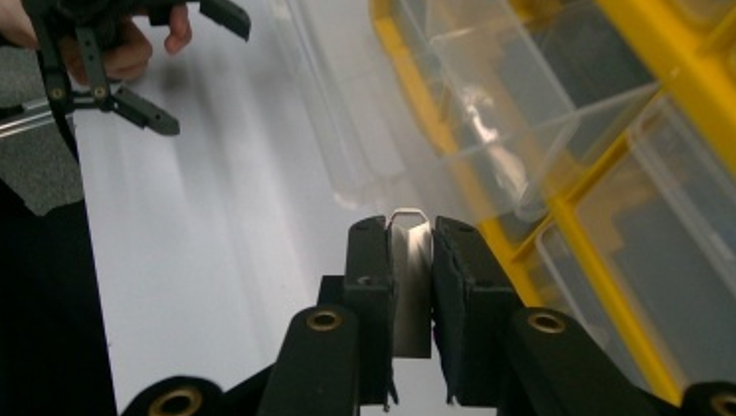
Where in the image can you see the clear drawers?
(501, 109)

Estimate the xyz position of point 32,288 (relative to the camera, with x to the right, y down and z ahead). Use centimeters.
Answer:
(-29.4, 7.0, 37.2)

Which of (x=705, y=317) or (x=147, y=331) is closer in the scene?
(x=705, y=317)

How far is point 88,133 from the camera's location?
38.1 centimetres

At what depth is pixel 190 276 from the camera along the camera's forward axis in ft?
1.072

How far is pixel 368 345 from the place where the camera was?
0.239 ft

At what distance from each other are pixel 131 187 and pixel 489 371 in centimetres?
36.3

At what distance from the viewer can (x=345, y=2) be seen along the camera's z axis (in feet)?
1.400

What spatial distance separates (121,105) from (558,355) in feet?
0.967

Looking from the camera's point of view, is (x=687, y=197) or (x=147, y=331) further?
(x=147, y=331)

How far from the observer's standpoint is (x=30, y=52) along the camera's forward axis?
4.241 ft

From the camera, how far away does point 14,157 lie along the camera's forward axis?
1123 mm

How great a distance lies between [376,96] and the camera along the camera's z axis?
38.1 cm

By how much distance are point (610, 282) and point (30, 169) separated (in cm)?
135.0

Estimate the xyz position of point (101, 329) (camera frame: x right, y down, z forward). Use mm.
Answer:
(-233, 107, 372)

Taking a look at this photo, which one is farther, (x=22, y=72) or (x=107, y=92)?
(x=22, y=72)

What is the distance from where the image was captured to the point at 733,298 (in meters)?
0.133

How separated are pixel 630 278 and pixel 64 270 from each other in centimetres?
44.1
